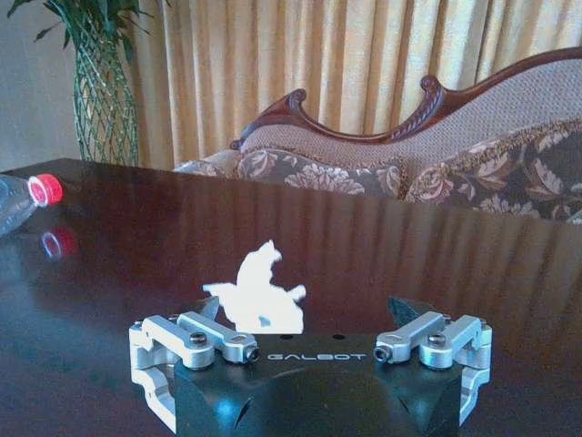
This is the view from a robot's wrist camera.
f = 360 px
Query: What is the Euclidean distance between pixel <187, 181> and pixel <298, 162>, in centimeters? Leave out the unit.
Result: 99.9
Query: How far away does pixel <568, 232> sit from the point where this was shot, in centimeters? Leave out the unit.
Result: 37.6
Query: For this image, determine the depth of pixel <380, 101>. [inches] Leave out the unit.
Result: 79.4
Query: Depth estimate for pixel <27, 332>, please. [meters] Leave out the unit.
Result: 0.223
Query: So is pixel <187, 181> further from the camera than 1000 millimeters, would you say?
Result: no
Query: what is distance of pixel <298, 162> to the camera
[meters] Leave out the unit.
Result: 1.476
